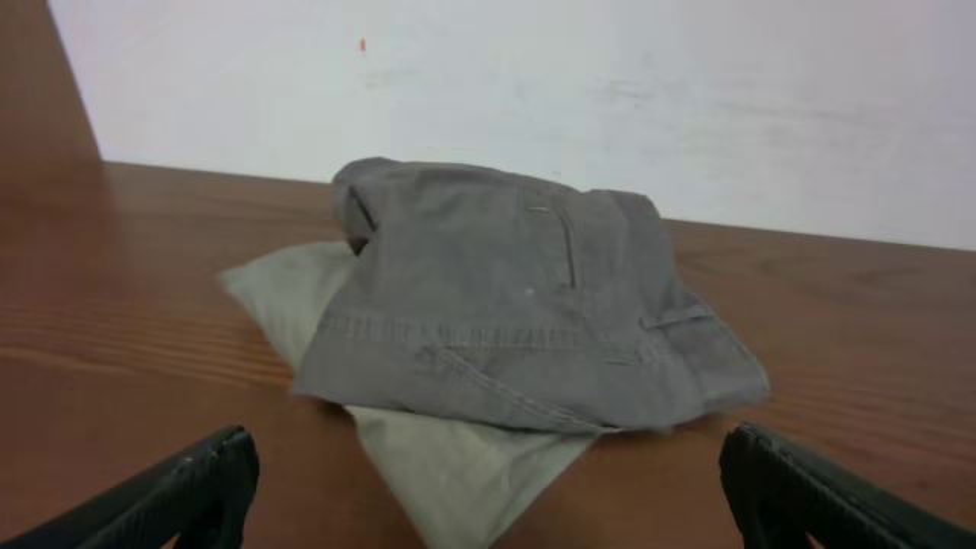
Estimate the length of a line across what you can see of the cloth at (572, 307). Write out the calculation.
True size ≈ 22.2 cm
Edges: (352, 277), (729, 330)
Size in the image = √((729 − 352)² + (330 − 277)²) = 381 px
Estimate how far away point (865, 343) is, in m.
0.419
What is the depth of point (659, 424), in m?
0.261
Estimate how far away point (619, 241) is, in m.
0.353
